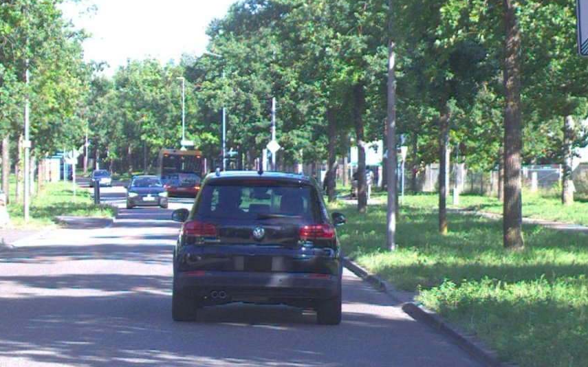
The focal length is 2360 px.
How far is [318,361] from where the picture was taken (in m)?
20.7

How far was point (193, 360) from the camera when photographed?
20.4 meters

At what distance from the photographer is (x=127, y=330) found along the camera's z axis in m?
24.2

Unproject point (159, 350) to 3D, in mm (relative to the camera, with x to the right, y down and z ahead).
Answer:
(-1214, 1498, 21305)

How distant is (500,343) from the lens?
21.7 metres

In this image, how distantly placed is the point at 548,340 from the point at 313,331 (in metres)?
4.65

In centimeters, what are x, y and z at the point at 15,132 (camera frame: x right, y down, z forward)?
(-937, -170, 7965)

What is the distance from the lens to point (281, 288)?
24.4 metres

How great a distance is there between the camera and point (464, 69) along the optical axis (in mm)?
49826

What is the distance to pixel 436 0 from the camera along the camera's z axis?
43909mm

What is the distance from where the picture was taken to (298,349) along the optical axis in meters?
21.8

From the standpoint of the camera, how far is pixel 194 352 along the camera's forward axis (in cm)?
2119

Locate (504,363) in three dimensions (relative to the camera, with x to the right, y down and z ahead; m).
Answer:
(1.84, 1.57, 20.59)
